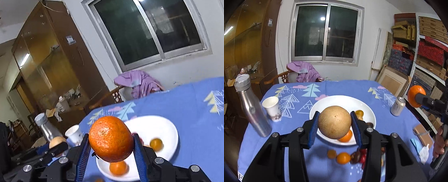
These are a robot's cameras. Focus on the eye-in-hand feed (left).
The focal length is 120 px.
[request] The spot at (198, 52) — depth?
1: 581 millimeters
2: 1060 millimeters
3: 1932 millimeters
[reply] 2
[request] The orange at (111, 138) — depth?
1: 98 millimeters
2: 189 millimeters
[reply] 1
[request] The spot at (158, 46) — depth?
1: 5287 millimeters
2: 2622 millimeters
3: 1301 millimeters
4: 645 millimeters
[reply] 3
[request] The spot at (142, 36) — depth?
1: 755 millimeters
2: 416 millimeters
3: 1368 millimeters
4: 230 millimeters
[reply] 3
